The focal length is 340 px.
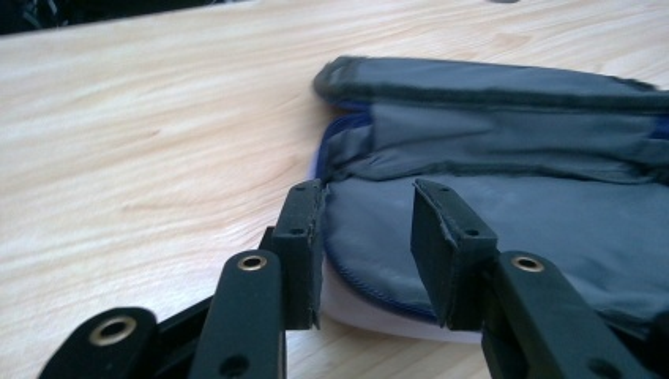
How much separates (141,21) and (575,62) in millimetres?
393

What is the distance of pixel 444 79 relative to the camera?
215 millimetres

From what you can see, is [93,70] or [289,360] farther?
[93,70]

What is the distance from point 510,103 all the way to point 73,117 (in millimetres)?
283

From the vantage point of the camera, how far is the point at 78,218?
17.9 cm

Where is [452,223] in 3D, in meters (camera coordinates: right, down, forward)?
(0.027, 0.008, 0.079)

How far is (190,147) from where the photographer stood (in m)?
0.21

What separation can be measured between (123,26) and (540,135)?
0.36m

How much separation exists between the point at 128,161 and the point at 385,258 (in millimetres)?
163

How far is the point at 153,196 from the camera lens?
190mm

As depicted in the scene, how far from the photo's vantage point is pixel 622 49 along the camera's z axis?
0.31m

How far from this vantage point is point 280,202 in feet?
0.62

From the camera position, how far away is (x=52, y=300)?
0.15 m

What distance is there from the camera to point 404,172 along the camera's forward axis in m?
0.20

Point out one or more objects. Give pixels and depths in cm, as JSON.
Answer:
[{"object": "pouch", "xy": [505, 196], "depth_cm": 19.3}]

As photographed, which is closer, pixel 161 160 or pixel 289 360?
pixel 289 360

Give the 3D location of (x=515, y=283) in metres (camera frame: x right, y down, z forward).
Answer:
(0.033, 0.017, 0.063)

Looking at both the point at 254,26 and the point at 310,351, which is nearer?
the point at 310,351
